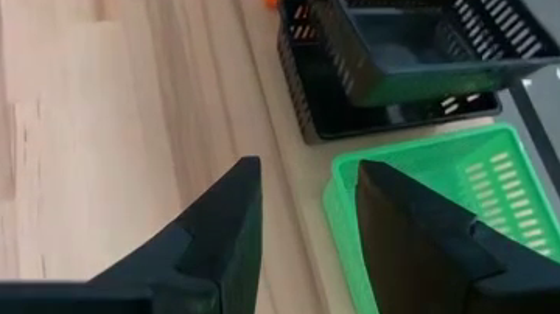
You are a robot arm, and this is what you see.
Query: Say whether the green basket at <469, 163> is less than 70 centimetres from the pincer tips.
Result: Yes
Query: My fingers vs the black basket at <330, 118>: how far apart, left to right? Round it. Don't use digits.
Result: Right three centimetres
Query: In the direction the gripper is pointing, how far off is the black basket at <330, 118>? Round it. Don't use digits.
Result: Twenty-five centimetres
